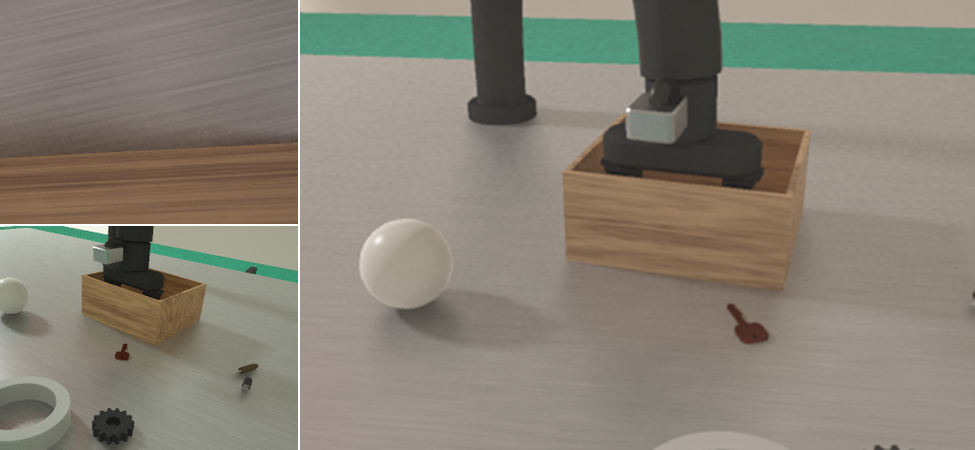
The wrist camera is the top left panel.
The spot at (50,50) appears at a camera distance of 5 in.
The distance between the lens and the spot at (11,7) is 5 in.
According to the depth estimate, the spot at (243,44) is 5 in from the camera.
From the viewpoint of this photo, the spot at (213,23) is 5 in away.
